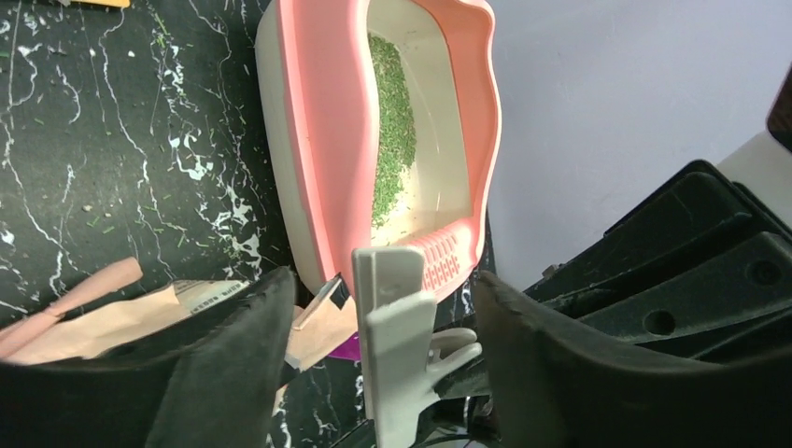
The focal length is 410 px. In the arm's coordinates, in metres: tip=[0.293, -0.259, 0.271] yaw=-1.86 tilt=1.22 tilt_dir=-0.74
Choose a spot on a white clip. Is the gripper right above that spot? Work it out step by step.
White clip: pixel (411, 357)
Where the gripper would land: (135, 277)
Gap right in the image ≈ -0.010 m (as if seen from straight overhead; perspective puts the point's pixel right of the landing spot)
Gap up in the image ≈ -0.025 m
Image right, in the arm's axes = (cos(yaw), sin(yaw)) = (cos(-1.86), sin(-1.86)) = (-0.285, -0.958)
Image up, in the arm's axes = (-sin(yaw), cos(yaw)) = (0.958, -0.285)
Move = gap right * image right + gap up * image up = -0.010 * (-0.285, -0.958) + (-0.025) * (0.958, -0.285) = (-0.021, 0.017) m
New position = tip + move = (0.293, -0.259) + (-0.021, 0.017) = (0.272, -0.242) m
Distance to move = sqrt((-0.021)^2 + 0.017^2) = 0.027 m
Lined up (within 0.02 m)? 0.027 >= 0.02, so no
